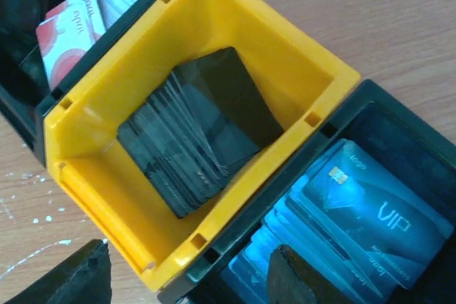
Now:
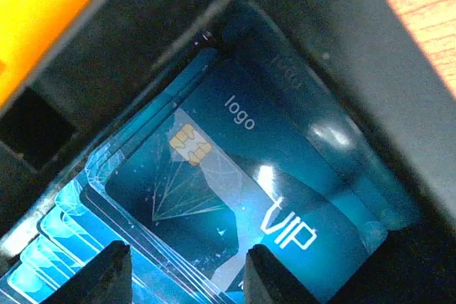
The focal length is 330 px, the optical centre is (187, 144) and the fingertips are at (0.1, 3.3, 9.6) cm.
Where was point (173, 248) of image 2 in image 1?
[335, 223]
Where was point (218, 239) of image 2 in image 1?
[357, 221]
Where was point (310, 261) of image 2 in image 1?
[410, 239]
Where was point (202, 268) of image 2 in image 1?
[351, 235]
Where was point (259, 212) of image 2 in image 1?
[375, 209]
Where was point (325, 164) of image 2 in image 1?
[407, 187]
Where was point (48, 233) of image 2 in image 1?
[267, 223]
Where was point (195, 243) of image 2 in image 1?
[346, 222]
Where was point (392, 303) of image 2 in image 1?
out of view
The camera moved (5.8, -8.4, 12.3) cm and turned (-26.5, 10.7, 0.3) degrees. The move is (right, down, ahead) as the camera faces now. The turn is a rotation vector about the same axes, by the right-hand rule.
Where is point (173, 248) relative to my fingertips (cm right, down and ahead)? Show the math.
Match in image 1: (335, 223)
Lens distortion: small
With the camera's turn undone = (335, 223) rotated by (26.5, -10.7, -0.3) degrees = (265, 66)
Shift in y = 66 - 248 = -182 px
Pixels from centre = 66 - 144 = -78 px
Depth = (focal length × move down - pixels from centre × move ahead) / shift = (330 × (-8.4) - (-78) × 12.3) / (-182) = (-2772 - (-959.4)) / (-182) = -1812.6 / (-182) = 10.0 cm
Right of the camera = (x - centre x) × depth / focal length = (173 - 187) × 10.0 / 330 = -0.4 cm
Down from the camera = (y - centre y) × depth / focal length = (248 - 144) × 10.0 / 330 = 3.2 cm
From the fingertips = (right, down, depth) - fingertips = (-0.4, 3.2, 10.0) - (0.1, 3.3, 9.6) = (-0.5, -0.1, 0.4) cm
Between the fingers? yes
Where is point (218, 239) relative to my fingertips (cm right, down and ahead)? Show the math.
Match in image 1: (357, 221)
Lens distortion: small
With the camera's turn undone = (357, 221) rotated by (26.5, -10.7, -0.3) degrees = (285, 65)
Shift in y = 65 - 239 = -174 px
Pixels from centre = 65 - 144 = -79 px
Depth = (focal length × move down - pixels from centre × move ahead) / shift = (330 × (-8.4) - (-79) × 12.3) / (-174) = (-2772 - (-971.7)) / (-174) = -1800.3 / (-174) = 10.3 cm
Right of the camera = (x - centre x) × depth / focal length = (218 - 187) × 10.3 / 330 = 1.0 cm
Down from the camera = (y - centre y) × depth / focal length = (239 - 144) × 10.3 / 330 = 3.0 cm
From the fingertips = (right, down, depth) - fingertips = (1.0, 3.0, 10.3) - (0.1, 3.3, 9.6) = (0.9, -0.3, 0.7) cm
Between the fingers? maybe
